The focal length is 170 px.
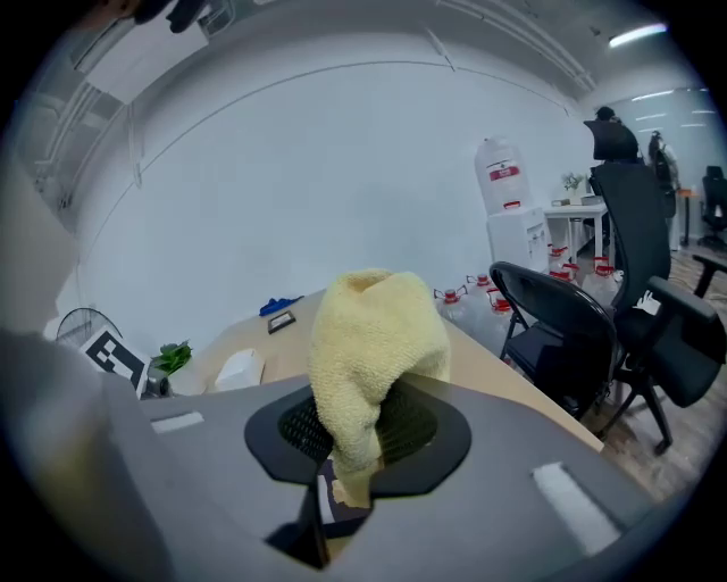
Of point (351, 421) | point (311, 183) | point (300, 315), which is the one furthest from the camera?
point (311, 183)

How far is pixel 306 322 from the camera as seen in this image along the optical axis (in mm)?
590

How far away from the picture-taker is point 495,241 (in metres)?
0.979

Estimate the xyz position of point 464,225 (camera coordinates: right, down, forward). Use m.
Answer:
(0.663, -0.393, 0.991)

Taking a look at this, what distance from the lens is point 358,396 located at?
0.247 feet

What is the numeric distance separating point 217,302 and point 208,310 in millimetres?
103

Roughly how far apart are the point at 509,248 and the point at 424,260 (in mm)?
584

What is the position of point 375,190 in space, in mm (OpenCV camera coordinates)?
(73, -534, 888)

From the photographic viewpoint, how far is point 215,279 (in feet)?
2.808

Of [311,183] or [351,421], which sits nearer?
[351,421]

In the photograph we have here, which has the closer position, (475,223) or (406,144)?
(406,144)

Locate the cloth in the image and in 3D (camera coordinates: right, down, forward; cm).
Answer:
[369,354], at (0.3, 3.1, 7.4)

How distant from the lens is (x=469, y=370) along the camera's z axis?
19.5 cm

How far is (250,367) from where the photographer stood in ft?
1.028

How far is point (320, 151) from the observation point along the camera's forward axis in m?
0.796

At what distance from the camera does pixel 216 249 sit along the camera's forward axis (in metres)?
0.823

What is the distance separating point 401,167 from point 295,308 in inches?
38.34

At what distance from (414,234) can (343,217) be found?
16.53 inches
